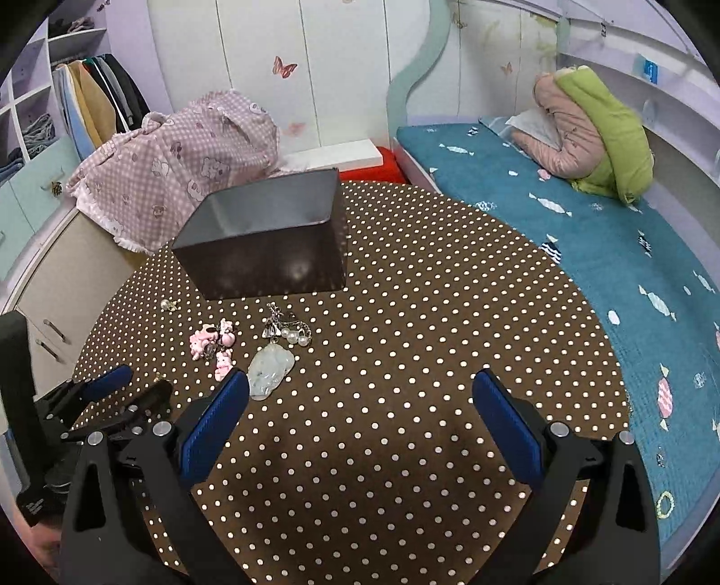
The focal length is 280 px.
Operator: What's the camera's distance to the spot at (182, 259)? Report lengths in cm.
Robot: 20.1 centimeters
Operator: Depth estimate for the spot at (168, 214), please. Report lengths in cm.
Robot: 69.5 centimeters
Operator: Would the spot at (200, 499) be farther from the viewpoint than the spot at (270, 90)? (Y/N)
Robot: N
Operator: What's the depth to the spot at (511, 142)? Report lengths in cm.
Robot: 111.1 centimeters
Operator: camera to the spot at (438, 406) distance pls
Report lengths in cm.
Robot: 15.8 centimeters
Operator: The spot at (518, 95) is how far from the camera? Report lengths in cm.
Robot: 114.9 centimeters
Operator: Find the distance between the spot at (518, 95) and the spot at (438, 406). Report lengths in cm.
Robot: 184.2 centimeters
